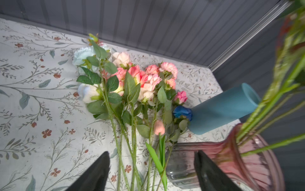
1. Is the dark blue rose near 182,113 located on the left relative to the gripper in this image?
no
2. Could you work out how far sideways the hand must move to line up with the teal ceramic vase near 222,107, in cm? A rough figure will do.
right 20 cm
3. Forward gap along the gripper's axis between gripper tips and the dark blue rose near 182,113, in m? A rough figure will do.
0.23 m
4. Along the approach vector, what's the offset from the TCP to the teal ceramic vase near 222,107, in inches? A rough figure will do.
7 in
